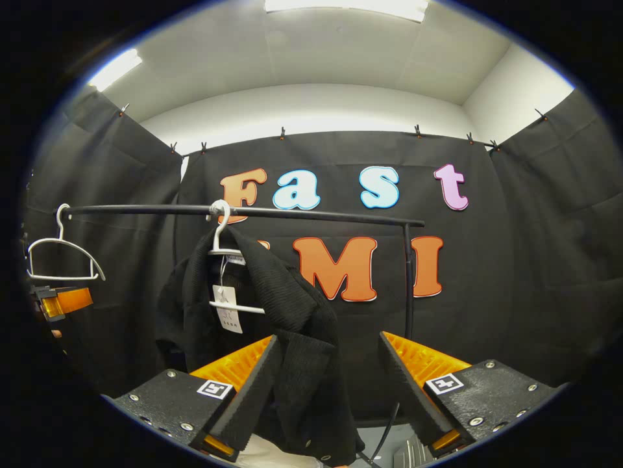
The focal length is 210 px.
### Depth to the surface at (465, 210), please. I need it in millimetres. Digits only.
835

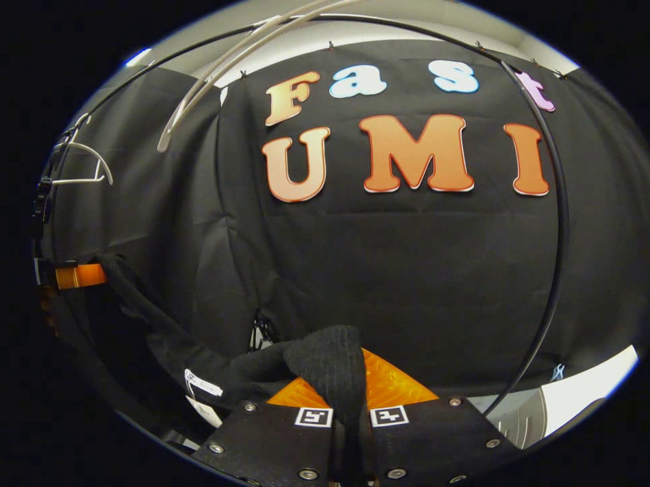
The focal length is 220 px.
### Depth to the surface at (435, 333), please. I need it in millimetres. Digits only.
674

